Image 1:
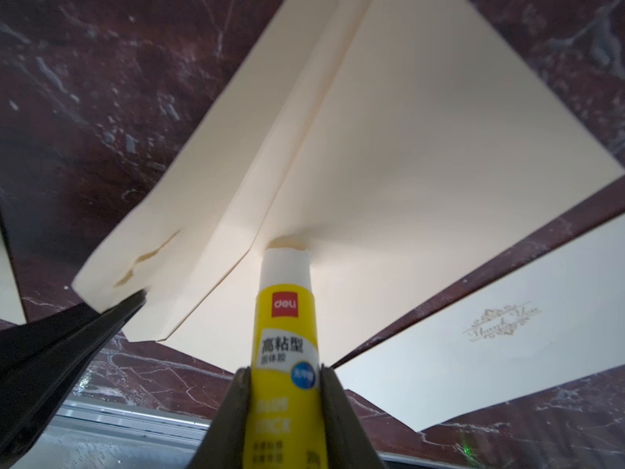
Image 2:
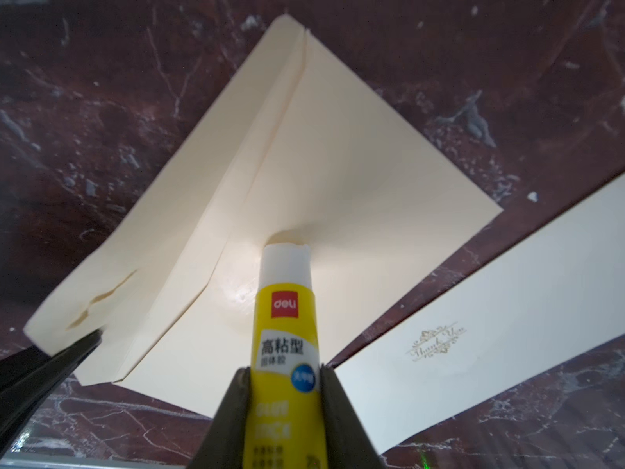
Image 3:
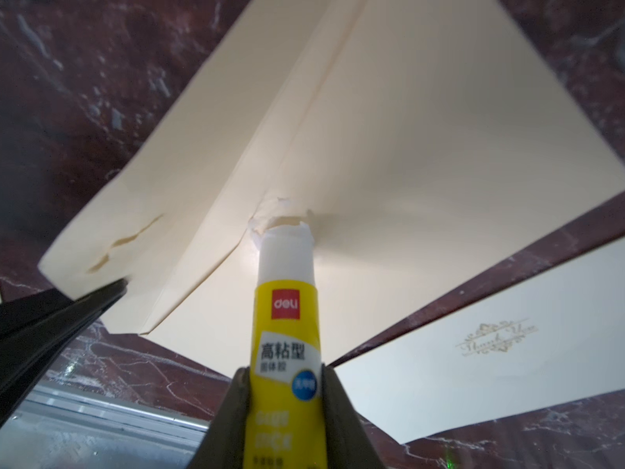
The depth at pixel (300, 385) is 3.2 in.
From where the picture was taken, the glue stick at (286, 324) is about 3.5 in away.
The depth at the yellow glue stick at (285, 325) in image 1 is 3.7 in.
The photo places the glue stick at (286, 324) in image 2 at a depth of 3.6 in.
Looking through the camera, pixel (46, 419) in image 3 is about 10.2 in away.
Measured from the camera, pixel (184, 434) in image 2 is 8.2 in away.
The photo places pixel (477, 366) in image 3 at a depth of 6.5 in.
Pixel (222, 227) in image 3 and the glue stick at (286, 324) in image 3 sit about 2.0 in from each other.
